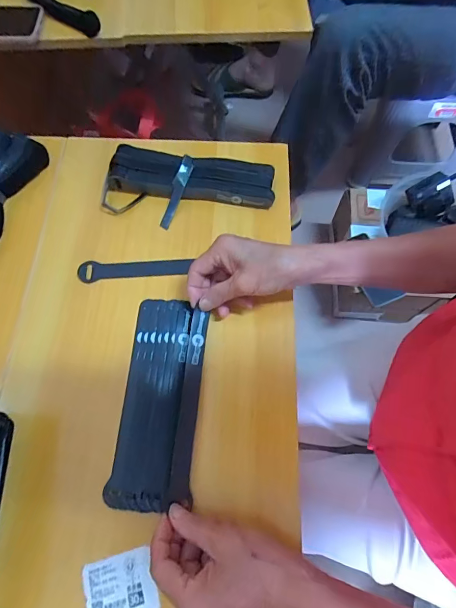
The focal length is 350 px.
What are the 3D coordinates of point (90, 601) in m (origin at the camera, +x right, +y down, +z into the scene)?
(-0.115, 0.248, 0.296)

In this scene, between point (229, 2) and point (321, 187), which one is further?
point (321, 187)

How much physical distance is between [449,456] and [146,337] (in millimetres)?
299

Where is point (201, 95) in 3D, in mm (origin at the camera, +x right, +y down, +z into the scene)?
(-87, -673, 1144)

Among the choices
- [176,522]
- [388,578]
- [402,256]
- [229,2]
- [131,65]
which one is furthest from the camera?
[131,65]

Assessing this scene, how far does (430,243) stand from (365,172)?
2.641ft

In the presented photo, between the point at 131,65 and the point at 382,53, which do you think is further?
the point at 131,65

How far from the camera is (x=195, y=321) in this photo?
1.192 feet

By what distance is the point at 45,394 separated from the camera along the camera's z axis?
35.6 cm

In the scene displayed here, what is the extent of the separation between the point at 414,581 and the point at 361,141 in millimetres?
921

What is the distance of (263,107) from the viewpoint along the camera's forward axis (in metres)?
1.20

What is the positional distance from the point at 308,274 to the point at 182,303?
13.9 cm

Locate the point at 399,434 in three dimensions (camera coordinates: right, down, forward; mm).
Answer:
(177, 135, 365)

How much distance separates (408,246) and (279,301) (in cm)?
13.8

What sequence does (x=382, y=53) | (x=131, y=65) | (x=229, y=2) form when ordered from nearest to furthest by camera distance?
1. (x=382, y=53)
2. (x=229, y=2)
3. (x=131, y=65)

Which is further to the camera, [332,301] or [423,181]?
[423,181]

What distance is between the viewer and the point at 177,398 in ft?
1.16

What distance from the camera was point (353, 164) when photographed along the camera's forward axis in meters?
1.01

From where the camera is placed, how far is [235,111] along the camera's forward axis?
119.2 cm

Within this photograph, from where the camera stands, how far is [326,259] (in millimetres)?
328

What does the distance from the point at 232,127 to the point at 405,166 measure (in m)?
0.58

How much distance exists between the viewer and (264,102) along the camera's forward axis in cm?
118.9

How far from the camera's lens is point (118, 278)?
402mm
